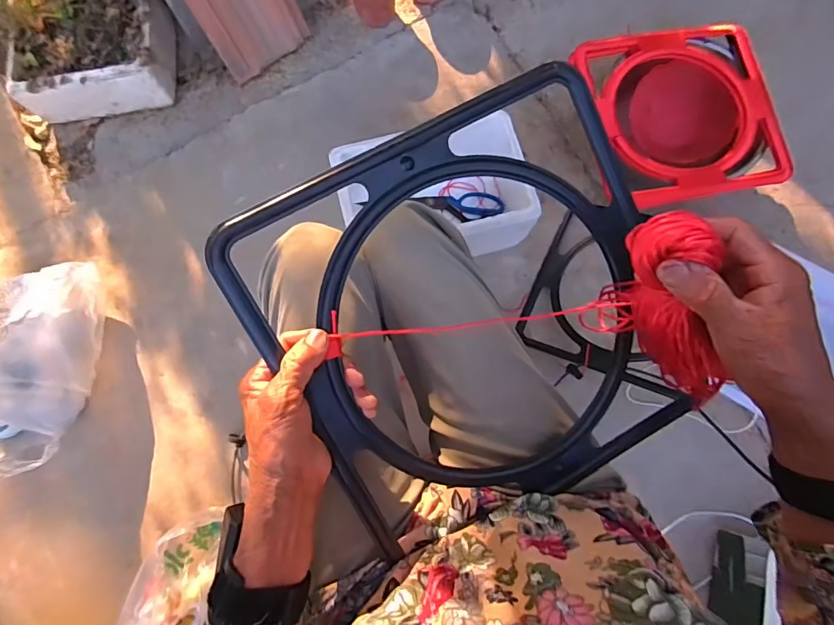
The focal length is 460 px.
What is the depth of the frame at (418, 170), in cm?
37.8
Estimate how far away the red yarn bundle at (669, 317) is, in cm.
31.7
